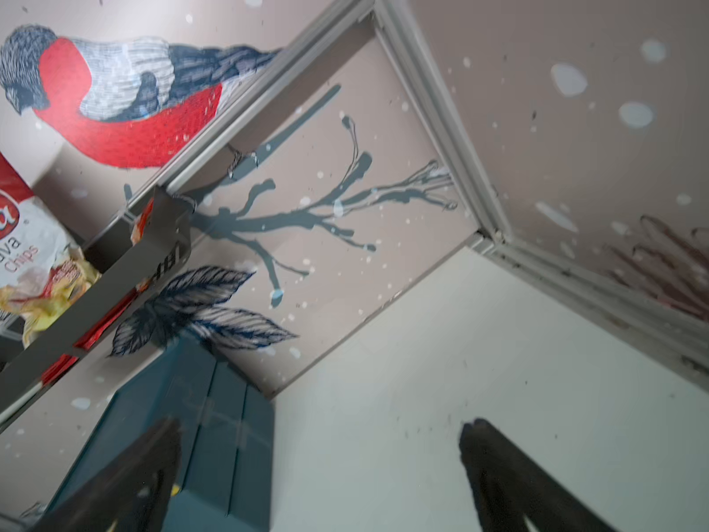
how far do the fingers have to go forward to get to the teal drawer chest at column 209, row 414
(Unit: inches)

9.6 in.

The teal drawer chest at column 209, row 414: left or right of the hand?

Left.

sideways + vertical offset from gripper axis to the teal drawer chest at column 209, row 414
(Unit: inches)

Left: 6.5 in, down: 11.9 in.

